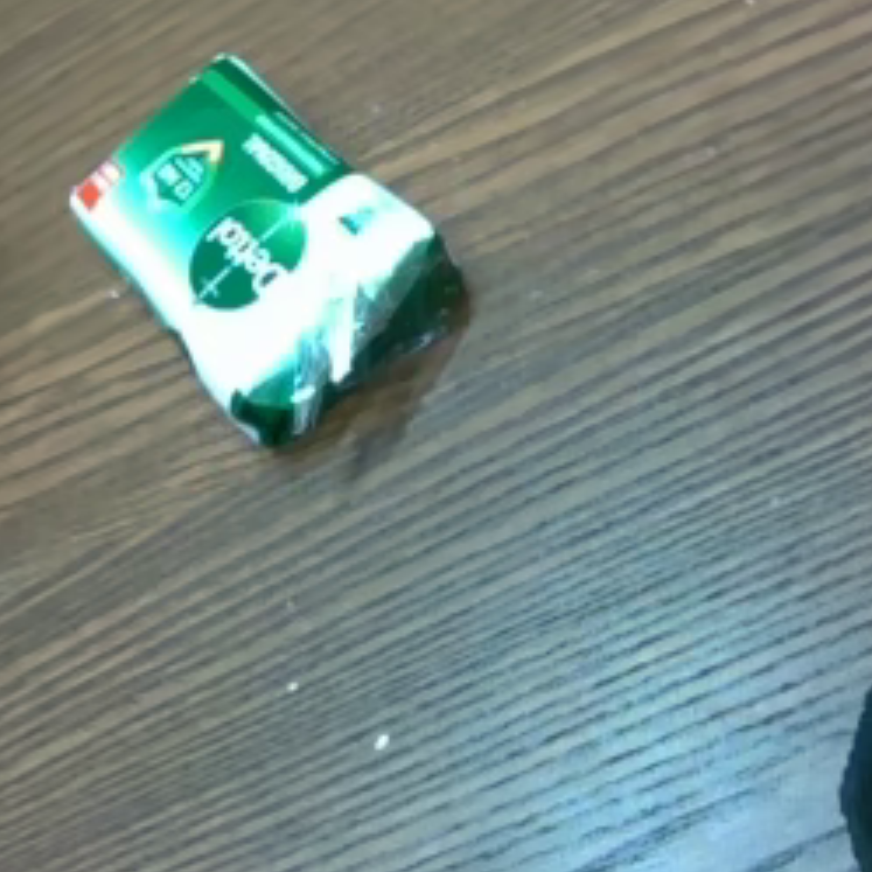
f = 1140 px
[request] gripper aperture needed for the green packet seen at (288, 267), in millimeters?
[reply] 49 mm
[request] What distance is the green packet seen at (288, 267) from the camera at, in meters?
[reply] 0.232 m
